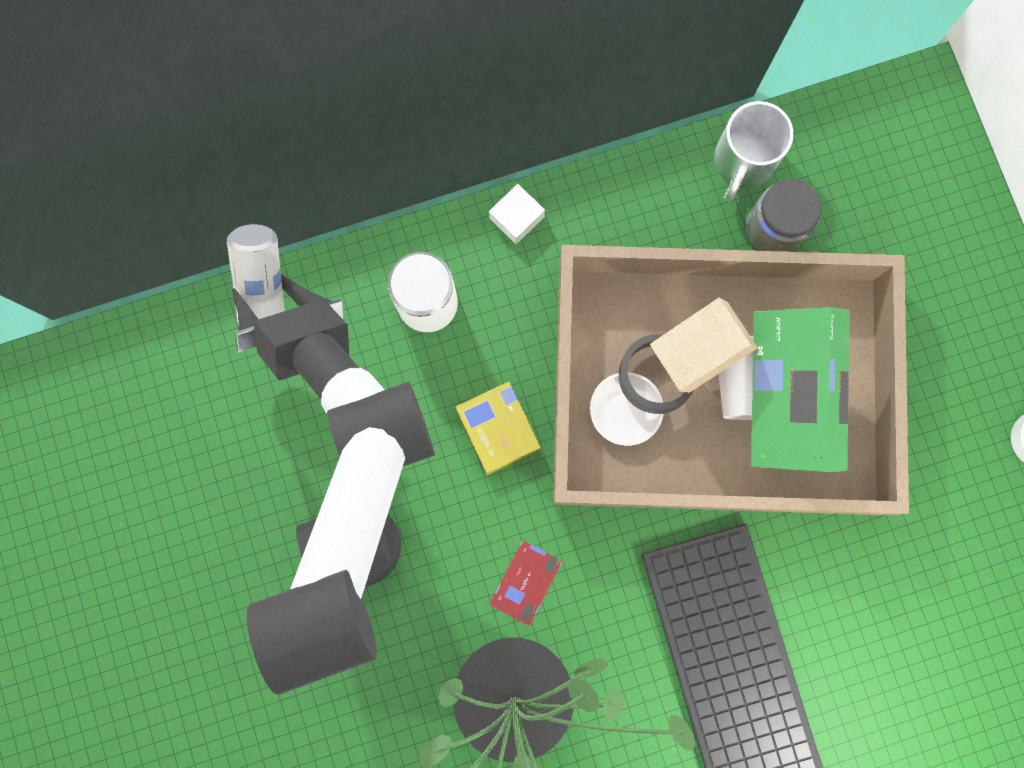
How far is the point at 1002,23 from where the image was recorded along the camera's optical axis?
1.28 m

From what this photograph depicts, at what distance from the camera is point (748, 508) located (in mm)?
1254

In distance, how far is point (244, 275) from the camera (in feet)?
3.92

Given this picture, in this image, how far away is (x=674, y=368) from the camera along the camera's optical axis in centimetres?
124.3

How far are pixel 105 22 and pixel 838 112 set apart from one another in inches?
34.84

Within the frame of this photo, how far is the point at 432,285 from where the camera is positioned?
1254 millimetres

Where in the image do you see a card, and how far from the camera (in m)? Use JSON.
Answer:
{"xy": [525, 583], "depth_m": 1.314}

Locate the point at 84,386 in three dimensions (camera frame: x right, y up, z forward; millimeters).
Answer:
(-522, -3, 1352)

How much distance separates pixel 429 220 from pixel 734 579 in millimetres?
571

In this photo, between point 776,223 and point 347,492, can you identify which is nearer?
point 347,492

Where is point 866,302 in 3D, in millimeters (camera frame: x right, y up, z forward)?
(435, 100, 1358)

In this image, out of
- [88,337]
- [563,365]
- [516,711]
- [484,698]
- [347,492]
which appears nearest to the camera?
[347,492]

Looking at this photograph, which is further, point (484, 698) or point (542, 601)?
point (542, 601)

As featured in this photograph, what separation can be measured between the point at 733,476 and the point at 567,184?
1.360 ft

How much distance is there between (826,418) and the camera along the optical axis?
1.20 meters

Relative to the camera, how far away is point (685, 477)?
1.33 m

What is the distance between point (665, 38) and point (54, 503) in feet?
3.83

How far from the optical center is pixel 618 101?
79.21 inches

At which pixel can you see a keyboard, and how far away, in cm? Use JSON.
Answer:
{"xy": [730, 653], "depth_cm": 128.9}
